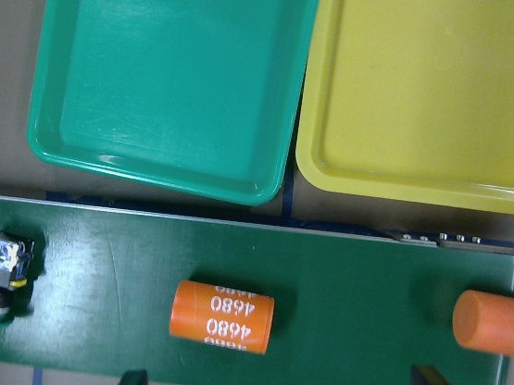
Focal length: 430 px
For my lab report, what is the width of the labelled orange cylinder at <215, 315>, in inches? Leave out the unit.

1.9

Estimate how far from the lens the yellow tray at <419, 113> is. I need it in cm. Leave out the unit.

41.8

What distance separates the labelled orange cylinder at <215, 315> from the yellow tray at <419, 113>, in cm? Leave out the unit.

27.3

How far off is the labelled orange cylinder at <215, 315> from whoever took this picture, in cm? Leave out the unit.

35.0

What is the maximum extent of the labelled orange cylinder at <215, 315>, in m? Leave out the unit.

0.081

